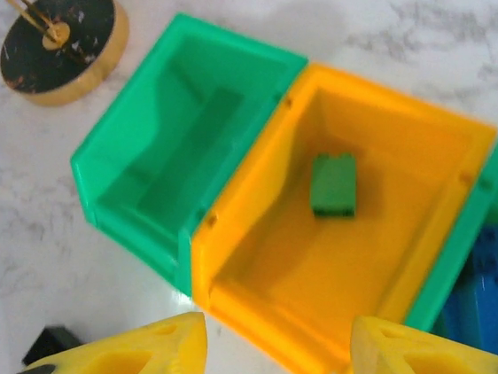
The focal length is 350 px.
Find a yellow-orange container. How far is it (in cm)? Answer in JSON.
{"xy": [286, 275], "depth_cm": 26.4}
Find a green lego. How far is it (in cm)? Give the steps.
Pixel: (333, 179)
Endpoints: (311, 185), (355, 185)
Apparent size = 355 - 311 = 44 px
Physical size ≈ 3.1 cm
Distance = focal length × physical size / apparent size = 350 × 3.1 / 44 = 24.7 cm
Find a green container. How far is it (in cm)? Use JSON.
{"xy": [154, 164], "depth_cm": 31.2}
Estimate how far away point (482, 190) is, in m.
0.177
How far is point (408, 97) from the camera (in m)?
0.205
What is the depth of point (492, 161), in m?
0.180
